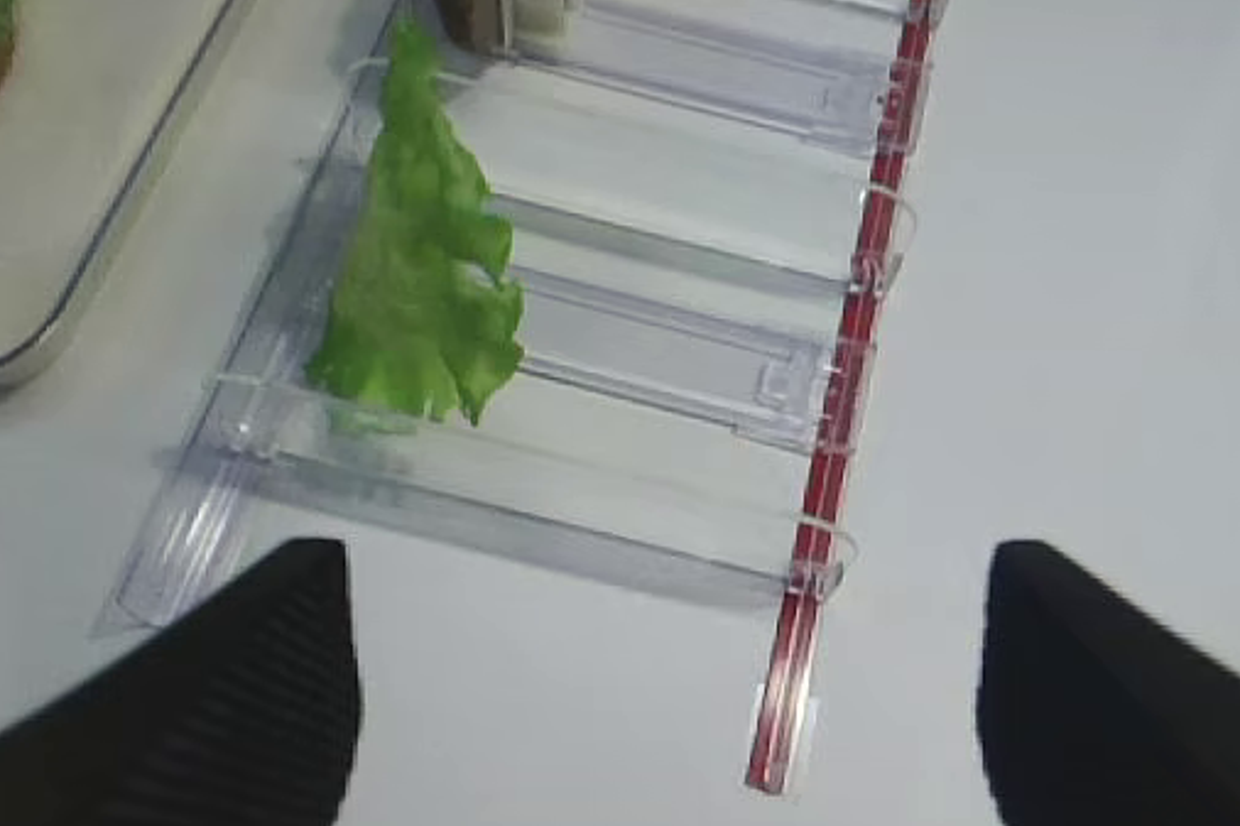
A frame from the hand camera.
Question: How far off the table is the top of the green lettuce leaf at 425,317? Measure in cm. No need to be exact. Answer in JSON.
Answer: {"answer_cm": 10}

